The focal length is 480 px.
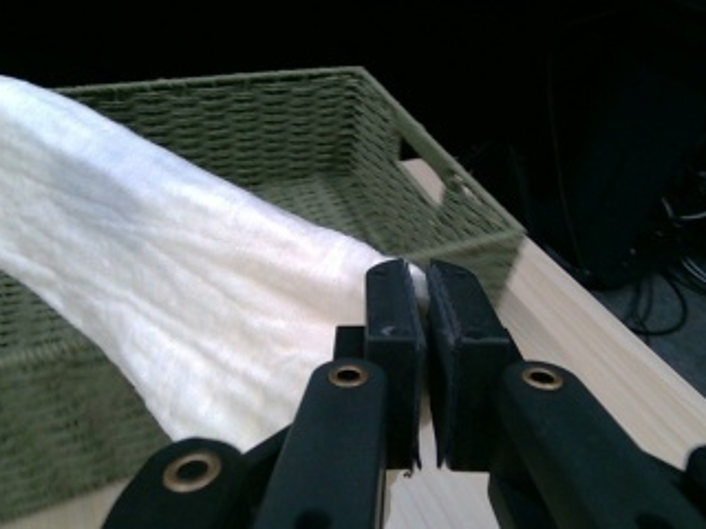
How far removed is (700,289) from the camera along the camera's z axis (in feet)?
4.831

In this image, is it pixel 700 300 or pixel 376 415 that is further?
pixel 700 300

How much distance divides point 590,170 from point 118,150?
1351 millimetres

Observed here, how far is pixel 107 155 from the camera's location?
0.436ft

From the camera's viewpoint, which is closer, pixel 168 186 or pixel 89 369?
pixel 168 186

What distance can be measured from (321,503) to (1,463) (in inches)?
9.94

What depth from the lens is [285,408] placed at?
0.108 metres

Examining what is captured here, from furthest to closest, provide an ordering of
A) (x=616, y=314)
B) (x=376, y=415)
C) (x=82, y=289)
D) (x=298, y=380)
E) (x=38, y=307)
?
(x=616, y=314) > (x=38, y=307) > (x=82, y=289) > (x=298, y=380) > (x=376, y=415)

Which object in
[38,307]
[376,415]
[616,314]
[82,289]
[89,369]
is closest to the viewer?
[376,415]

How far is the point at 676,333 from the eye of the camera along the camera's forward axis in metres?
1.338

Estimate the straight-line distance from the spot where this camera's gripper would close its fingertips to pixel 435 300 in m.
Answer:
0.024

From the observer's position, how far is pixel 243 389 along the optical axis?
114 mm

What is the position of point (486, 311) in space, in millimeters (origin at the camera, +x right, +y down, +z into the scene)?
(23, 8, 81)

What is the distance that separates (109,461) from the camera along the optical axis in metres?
0.259

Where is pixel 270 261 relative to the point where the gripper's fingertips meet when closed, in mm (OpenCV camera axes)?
(-32, -9, 4)

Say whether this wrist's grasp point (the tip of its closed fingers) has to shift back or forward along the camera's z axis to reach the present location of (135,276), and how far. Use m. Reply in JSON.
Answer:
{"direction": "forward", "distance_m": 0.021}

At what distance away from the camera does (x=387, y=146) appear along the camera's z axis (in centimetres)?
43.3

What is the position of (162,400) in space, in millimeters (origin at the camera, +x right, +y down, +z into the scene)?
(-50, 36, 126)

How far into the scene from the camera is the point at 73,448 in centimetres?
24.2

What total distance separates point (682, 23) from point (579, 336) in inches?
38.39

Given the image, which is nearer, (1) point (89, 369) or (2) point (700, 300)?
(1) point (89, 369)

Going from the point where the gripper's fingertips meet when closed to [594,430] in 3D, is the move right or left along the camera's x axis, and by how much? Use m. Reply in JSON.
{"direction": "right", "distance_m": 0.017}

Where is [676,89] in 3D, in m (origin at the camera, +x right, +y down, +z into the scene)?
(0.723, -0.392, 1.042)

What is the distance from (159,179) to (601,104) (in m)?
1.319

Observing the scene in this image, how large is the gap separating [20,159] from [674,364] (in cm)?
150.3

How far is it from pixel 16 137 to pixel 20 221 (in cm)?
2.6

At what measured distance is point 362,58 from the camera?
1062 millimetres
